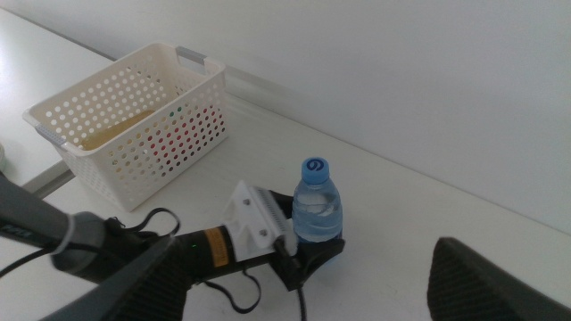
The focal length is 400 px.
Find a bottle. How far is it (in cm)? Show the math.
Pixel: (318, 209)
Endpoints: (293, 199), (340, 199)
Span in the image = 340 - 293 = 47 px
Real span: about 5.4 cm
Distance from the camera = focal length * real span / span in the image = 400 * 5.4 / 47 = 46.0 cm
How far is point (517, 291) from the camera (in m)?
0.085
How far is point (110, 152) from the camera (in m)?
0.529
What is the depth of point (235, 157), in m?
0.706
